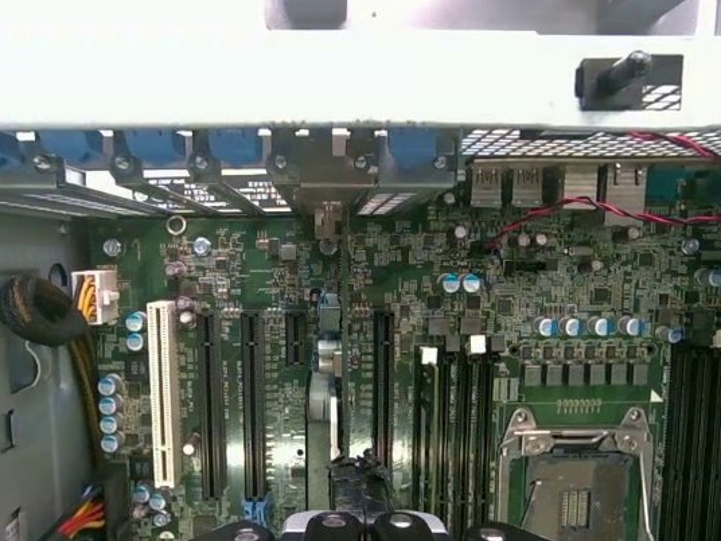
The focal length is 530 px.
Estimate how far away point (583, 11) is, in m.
0.249
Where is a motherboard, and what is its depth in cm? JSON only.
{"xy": [497, 369], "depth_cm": 25.2}
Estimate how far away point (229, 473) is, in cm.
25.6
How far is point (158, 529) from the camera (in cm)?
25.9
